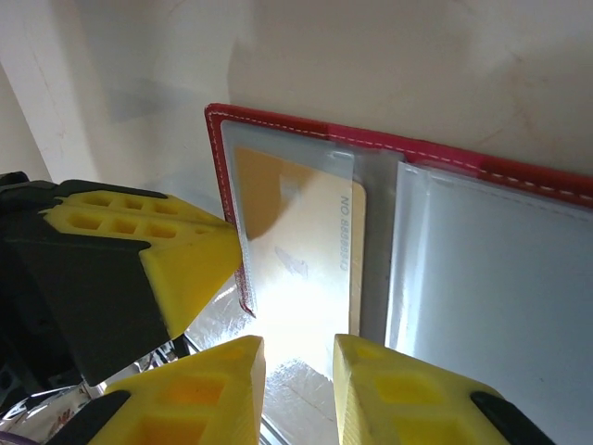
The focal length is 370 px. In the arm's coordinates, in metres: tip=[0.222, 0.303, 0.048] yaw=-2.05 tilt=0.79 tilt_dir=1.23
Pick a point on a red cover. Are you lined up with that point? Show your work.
Red cover: at (569, 187)
Going straight down, the gripper lands at: (372, 292)
Offset right in the picture ~ 0.035 m
Offset up in the picture ~ 0.049 m
Picture right, in the arm's axes = (cos(yaw), sin(yaw)) = (cos(-2.05), sin(-2.05)) = (-0.461, -0.887)
Picture up, in the arm's axes = (-sin(yaw), cos(yaw)) = (0.887, -0.461)
Move = offset right * picture right + offset up * picture up = 0.035 * (-0.461, -0.887) + 0.049 * (0.887, -0.461) = (0.027, -0.054) m
Goal = tip + move = (0.222, 0.303) + (0.027, -0.054) = (0.249, 0.249) m
Distance to move = sqrt(0.027**2 + (-0.054)**2) = 0.060 m
Lined up (within 0.02 m)? 0.060 >= 0.02, so no
